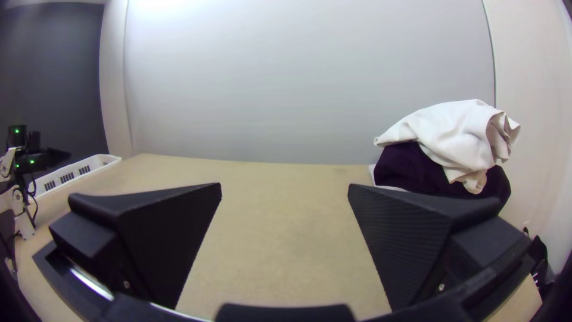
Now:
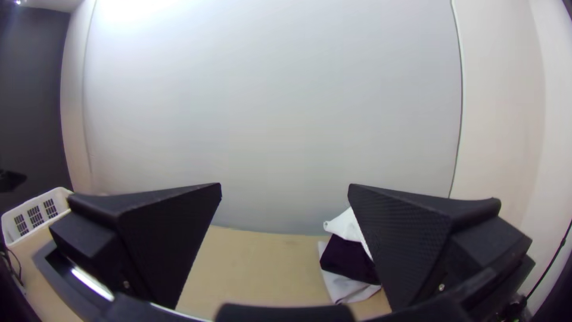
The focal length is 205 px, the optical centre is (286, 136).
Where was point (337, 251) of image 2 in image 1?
[392, 156]
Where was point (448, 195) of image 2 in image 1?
[492, 137]
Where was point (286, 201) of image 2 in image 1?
[333, 138]
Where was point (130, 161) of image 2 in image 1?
[173, 119]
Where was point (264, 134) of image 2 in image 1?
[308, 69]
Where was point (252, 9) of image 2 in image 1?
out of view
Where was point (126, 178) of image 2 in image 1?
[167, 138]
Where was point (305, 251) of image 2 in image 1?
[355, 176]
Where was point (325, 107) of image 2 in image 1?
[363, 41]
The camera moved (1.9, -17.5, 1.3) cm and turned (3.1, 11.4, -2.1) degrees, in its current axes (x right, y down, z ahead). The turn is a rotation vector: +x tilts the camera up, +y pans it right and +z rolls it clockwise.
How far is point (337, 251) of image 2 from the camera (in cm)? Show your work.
In image 1: (392, 156)
Lens distortion: too large to triangulate
Depth ≈ 36.8 cm
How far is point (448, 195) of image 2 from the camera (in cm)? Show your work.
In image 1: (492, 137)
Lens distortion: too large to triangulate
Depth ≈ 60.0 cm
